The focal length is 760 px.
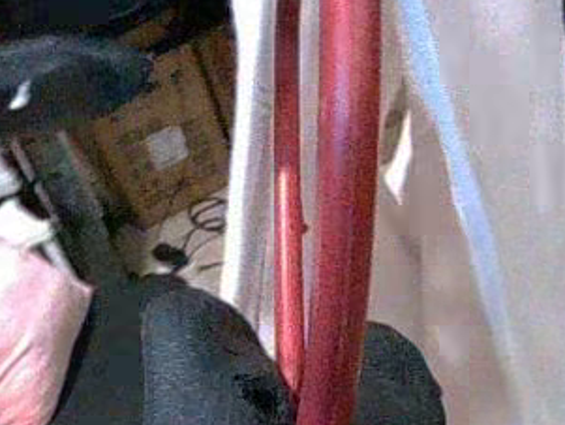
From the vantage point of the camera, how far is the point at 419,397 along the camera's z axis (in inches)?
3.02

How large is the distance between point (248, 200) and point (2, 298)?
840 mm

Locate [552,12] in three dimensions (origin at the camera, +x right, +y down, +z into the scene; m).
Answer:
(0.061, -0.045, 0.180)

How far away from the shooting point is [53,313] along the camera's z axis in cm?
94.0

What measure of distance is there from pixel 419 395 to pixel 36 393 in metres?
0.871

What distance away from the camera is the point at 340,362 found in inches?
2.43

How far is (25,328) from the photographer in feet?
2.917

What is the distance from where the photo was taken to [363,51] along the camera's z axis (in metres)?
0.059

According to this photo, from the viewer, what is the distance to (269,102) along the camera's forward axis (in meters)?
0.113

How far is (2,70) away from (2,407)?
2.394ft

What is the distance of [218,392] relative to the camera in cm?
6.9

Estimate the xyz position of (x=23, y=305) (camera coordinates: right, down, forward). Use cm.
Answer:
(-31.9, 11.4, 90.4)

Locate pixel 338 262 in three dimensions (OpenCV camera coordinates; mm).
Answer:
(4, 4, 60)

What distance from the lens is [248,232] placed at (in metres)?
0.120

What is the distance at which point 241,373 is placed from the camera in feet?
0.237
